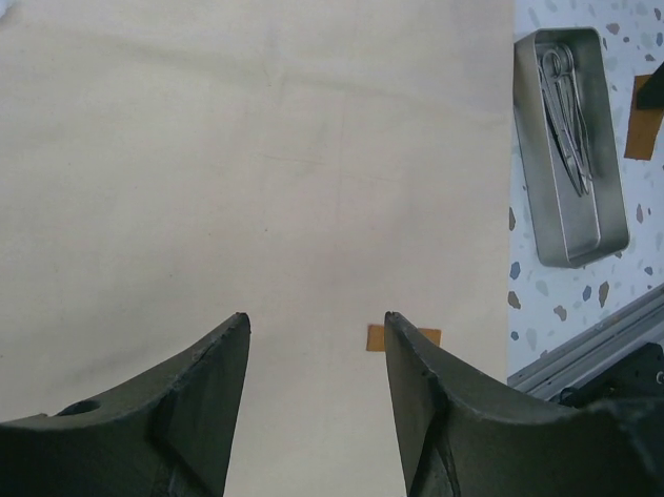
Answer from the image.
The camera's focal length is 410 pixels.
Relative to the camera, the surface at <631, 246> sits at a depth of 16.5 inches.
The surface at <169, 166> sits 9.3 inches from the camera.
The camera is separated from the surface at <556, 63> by 14.5 inches.
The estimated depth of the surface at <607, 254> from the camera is 14.3 inches.
